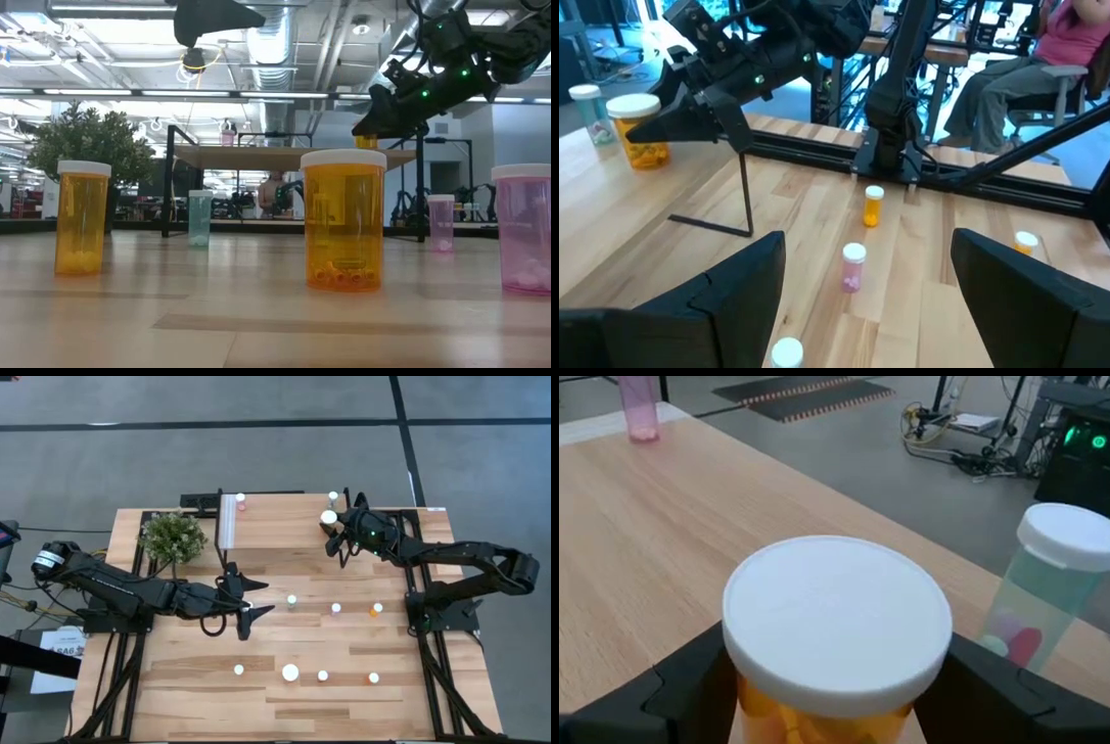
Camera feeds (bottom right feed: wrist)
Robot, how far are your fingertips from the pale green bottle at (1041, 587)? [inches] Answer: I'd put it at 2.7 inches.
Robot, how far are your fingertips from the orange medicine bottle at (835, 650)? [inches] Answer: I'd put it at 1.3 inches.
